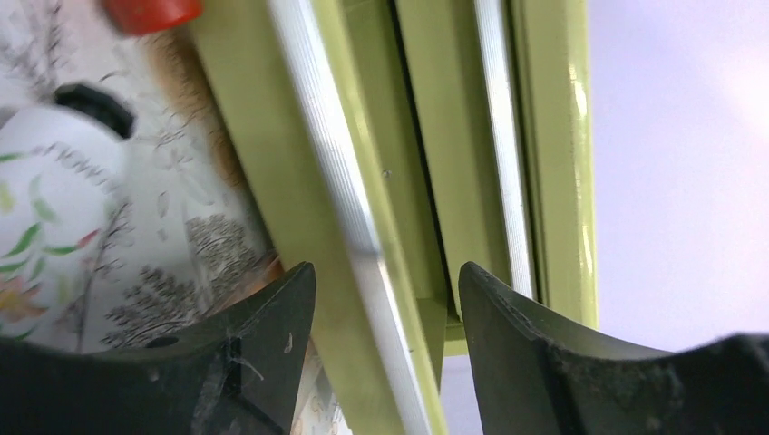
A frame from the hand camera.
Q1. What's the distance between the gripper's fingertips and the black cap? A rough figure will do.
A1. 11 cm

